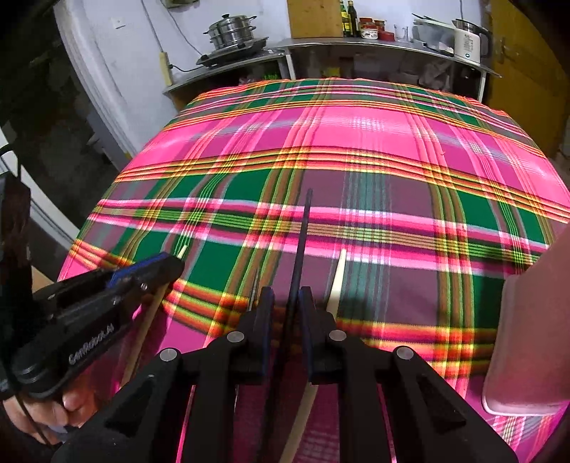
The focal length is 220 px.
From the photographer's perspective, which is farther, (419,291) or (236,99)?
(236,99)

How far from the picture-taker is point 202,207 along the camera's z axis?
0.608 ft

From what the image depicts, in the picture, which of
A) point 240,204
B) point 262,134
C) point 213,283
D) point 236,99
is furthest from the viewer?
point 236,99

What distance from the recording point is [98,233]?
0.22m

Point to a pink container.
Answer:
(527, 338)

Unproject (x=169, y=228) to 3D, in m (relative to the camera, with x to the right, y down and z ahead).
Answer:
(-0.106, -0.010, 0.184)

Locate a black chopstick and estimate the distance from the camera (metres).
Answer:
(302, 231), 0.150 metres

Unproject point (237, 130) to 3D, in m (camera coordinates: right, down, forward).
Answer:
(-0.059, -0.141, 0.256)

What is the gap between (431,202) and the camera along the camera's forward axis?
137 mm

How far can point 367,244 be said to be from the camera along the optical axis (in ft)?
0.44

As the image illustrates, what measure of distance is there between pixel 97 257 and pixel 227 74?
1242 mm

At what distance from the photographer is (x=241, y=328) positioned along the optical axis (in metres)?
0.09

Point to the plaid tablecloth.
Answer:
[356,142]

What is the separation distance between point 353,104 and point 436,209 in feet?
0.63

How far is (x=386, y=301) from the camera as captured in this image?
0.11m

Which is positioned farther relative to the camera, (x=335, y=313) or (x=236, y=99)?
(x=236, y=99)

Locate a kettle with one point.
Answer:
(466, 40)

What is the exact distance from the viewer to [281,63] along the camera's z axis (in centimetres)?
78.5

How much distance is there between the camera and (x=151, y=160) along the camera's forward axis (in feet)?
0.92

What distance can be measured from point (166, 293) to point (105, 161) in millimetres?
3007

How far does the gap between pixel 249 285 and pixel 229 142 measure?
182mm
